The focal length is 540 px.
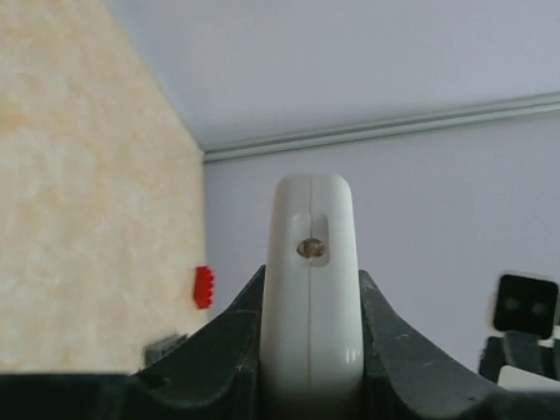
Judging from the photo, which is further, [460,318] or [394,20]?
[460,318]

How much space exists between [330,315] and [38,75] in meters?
0.487

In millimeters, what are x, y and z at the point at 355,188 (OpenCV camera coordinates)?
(146, -42, 1026)

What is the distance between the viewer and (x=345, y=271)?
9.9 centimetres

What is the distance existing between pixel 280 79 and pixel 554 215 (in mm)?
545

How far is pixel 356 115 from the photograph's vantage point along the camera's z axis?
3.364 ft

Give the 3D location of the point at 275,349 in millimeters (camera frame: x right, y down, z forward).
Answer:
(-1, 23, 90)

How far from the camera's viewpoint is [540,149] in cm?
99.6

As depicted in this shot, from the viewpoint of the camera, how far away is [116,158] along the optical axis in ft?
2.129

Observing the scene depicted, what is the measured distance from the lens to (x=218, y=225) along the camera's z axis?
1041 millimetres

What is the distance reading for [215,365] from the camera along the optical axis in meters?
0.084

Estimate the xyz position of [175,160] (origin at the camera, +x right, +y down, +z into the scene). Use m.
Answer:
(-0.164, -0.078, 0.867)

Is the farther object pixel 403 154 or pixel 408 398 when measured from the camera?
pixel 403 154

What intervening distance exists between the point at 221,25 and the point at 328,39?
0.535 ft

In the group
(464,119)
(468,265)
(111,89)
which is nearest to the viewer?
(111,89)

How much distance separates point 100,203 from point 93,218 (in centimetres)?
2.7

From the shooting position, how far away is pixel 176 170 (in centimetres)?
86.8

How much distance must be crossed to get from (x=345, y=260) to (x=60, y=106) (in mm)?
499

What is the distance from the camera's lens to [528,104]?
1.007 meters

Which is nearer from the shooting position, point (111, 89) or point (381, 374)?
point (381, 374)

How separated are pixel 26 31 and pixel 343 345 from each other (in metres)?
0.501

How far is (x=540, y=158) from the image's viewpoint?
990 millimetres

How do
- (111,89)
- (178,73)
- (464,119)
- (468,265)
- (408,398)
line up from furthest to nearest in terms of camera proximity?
(464,119) > (468,265) > (178,73) > (111,89) > (408,398)
